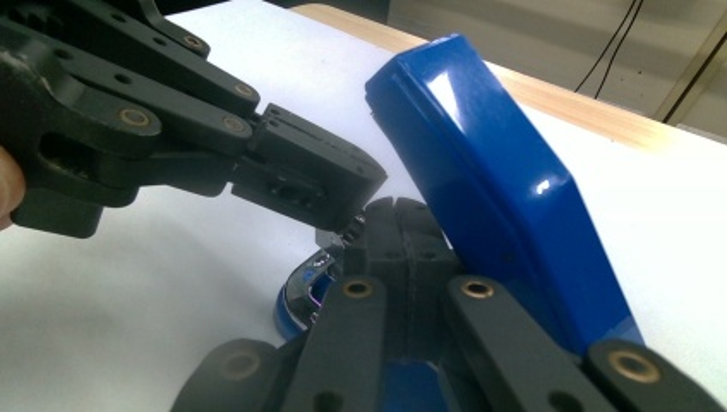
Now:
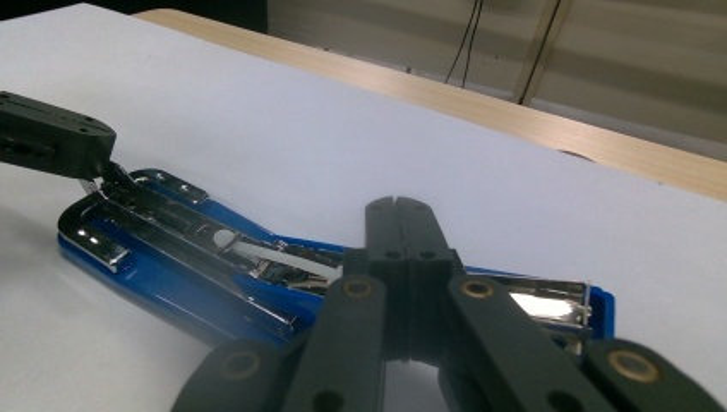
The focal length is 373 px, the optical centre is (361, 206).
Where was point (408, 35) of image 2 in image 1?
[536, 39]
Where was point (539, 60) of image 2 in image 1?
[697, 80]
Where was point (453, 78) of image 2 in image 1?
[580, 91]
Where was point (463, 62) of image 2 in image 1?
[600, 75]
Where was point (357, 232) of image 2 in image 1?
hidden
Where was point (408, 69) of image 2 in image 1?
[534, 75]
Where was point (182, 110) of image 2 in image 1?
[371, 135]
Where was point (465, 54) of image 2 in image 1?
[604, 65]
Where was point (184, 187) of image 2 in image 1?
hidden
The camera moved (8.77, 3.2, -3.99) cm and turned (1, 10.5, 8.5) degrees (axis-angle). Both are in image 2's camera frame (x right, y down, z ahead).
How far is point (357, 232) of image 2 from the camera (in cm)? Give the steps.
Match in image 1: hidden, so can't triangulate
Estimated depth ≈ 19.0 cm
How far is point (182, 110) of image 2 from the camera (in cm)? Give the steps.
Match in image 1: (371, 135)
Lens distortion: small
With the camera's turn undone = (371, 135) rotated by (-1, -10.5, -8.5) degrees = (292, 145)
Disparity in x = 292 − 182 = 110 px
Pixels from centre = 292 − 361 = -69 px
Depth = (focal length × move right − pixels from centre × move ahead) / disparity = (373 × 8.77 − (-69) × (-3.99)) / 110 = (3271.21 − 275.31) / 110 = 2995.9 / 110 = 27.2 cm
